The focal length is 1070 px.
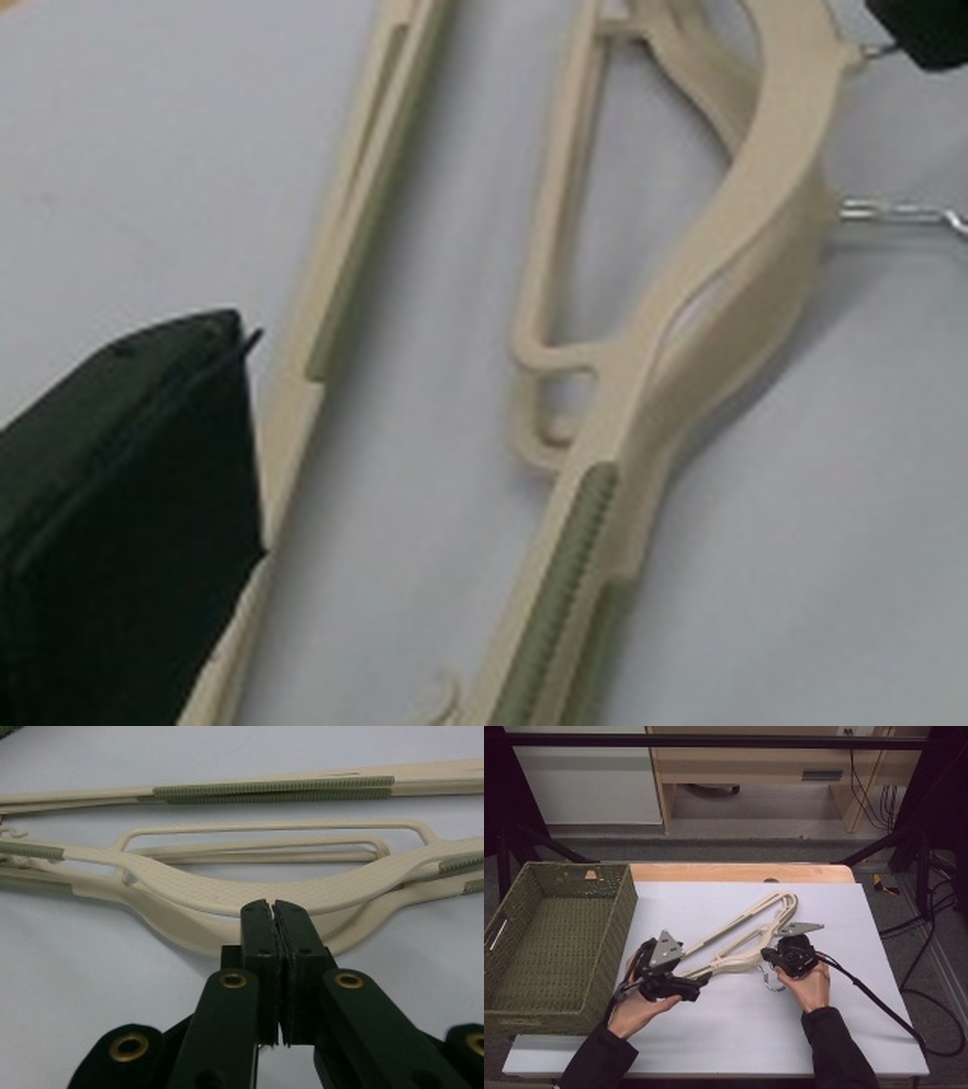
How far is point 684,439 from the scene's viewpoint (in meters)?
0.239

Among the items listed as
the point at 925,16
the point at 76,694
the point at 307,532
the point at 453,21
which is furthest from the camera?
the point at 453,21

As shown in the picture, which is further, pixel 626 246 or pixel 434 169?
pixel 434 169

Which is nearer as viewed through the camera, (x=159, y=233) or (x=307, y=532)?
(x=307, y=532)

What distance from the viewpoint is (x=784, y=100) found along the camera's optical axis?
24.4 centimetres

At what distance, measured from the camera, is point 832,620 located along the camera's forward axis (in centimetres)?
21.2

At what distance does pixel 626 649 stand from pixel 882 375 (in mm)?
88

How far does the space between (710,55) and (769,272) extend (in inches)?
3.75

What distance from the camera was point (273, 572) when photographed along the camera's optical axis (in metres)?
0.236

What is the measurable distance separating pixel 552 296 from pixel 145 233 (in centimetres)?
11.7

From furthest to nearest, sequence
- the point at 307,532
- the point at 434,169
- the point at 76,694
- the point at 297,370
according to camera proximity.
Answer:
1. the point at 434,169
2. the point at 297,370
3. the point at 307,532
4. the point at 76,694

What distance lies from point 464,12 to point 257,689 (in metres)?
0.218

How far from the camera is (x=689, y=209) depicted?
27.9 centimetres

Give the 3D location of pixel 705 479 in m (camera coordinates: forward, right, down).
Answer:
(0.234, 0.049, 0.025)

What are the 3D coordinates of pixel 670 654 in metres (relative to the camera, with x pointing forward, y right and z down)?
(0.213, 0.037, 0.058)

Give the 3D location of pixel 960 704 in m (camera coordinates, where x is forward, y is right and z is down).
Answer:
(0.198, 0.091, 0.065)

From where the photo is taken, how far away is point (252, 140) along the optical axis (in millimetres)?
318

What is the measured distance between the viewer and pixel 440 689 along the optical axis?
8.50 inches

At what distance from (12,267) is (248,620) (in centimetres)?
13.4

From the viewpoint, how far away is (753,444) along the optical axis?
23.7 centimetres

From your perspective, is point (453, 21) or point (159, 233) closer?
point (159, 233)

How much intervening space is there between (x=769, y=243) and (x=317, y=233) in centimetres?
12.0

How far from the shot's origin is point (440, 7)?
1.105 feet
